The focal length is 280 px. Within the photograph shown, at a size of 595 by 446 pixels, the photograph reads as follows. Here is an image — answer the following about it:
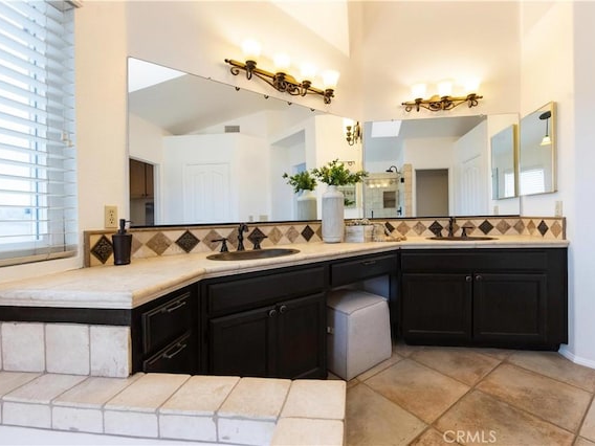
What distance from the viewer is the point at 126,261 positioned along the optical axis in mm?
1382

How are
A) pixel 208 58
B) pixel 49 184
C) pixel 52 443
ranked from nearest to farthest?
pixel 52 443 → pixel 49 184 → pixel 208 58

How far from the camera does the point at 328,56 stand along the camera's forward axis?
2396mm

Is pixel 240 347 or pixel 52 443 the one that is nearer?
pixel 52 443

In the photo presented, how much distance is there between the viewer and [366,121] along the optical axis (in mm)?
2600

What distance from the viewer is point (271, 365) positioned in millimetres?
1423

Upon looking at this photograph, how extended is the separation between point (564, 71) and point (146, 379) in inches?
115

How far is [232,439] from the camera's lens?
58 centimetres

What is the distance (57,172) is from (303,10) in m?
2.02

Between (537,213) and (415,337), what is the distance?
56.1 inches

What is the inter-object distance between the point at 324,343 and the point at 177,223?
1.13 meters

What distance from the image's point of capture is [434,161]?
2.56 m

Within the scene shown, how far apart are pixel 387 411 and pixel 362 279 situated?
0.72 m

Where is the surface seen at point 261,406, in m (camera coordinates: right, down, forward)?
(-0.08, 0.39, 0.60)

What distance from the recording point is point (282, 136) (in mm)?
2134

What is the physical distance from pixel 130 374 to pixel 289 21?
2425 mm

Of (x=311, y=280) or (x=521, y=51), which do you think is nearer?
(x=311, y=280)

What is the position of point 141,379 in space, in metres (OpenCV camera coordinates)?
(-0.40, 0.41, 0.74)

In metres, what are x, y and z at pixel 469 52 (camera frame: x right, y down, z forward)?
(1.55, -1.53, 2.47)

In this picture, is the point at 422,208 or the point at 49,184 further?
the point at 422,208

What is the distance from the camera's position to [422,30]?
2526 millimetres

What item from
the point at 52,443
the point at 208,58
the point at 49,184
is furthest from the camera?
the point at 208,58

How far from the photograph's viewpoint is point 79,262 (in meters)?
1.31
